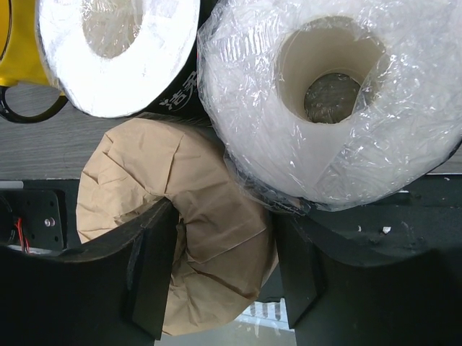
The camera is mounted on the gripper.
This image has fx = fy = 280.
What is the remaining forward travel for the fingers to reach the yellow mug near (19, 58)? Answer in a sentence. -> The remaining forward travel before the fingers are even with the yellow mug near (19, 58) is 112 millimeters.
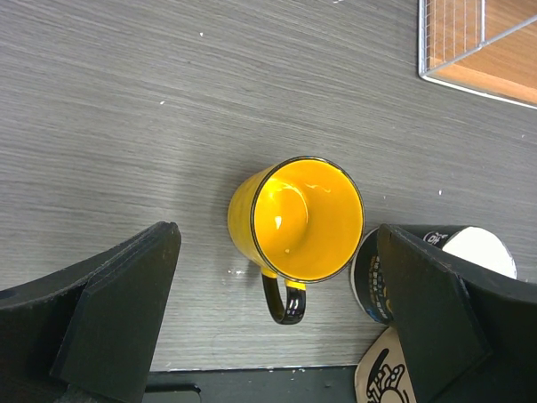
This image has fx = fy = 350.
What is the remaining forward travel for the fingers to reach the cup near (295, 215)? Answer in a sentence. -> The remaining forward travel before the fingers are even with the cup near (295, 215) is 107 millimeters.
